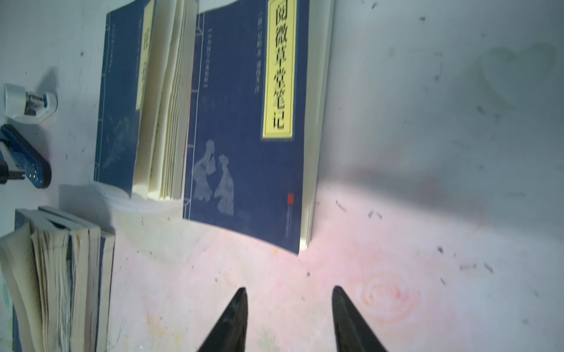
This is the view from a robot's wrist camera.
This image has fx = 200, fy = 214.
By how much should the gripper move forward to bring its tips level with the book at 233,142? Answer in a sentence.
=> Only counting the approach direction, the book at 233,142 is forward of the fingertip plane by 10.5 centimeters.
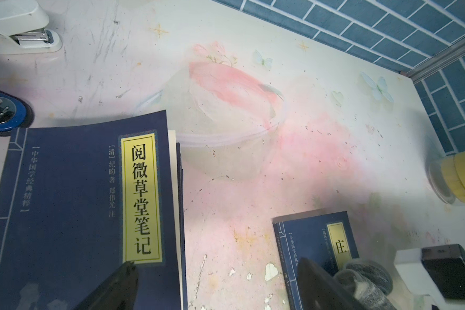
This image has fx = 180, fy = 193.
By how much should the gripper move forward to bring its tips level with the small white stapler at 12,31? Answer in a sentence.
=> Only counting the approach direction, the small white stapler at 12,31 is forward of the fingertip plane by 16.0 centimeters.
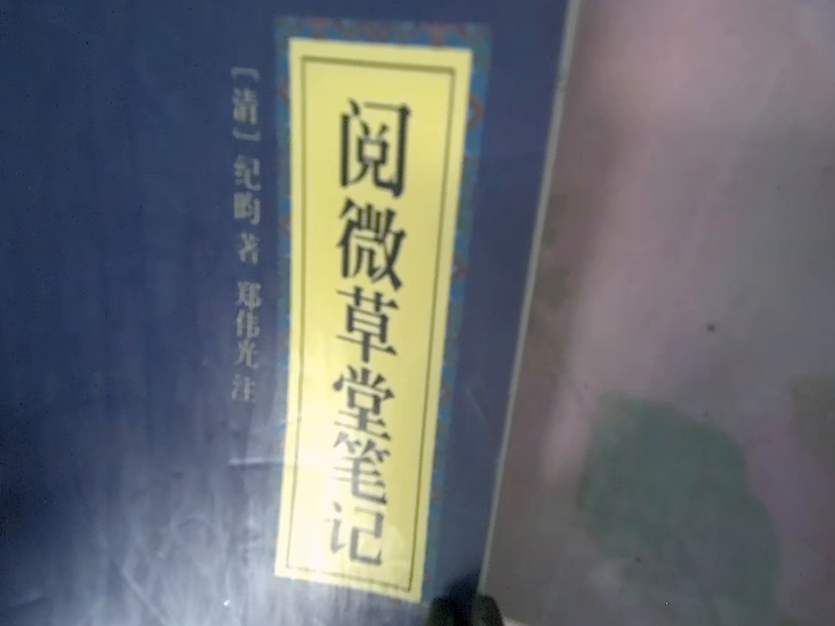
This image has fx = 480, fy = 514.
By how much should the gripper move forward to bring its tips level with the yellow label at 375,100? Answer in a sentence.
=> Only counting the approach direction, the yellow label at 375,100 is forward of the fingertip plane by 1.6 centimeters.
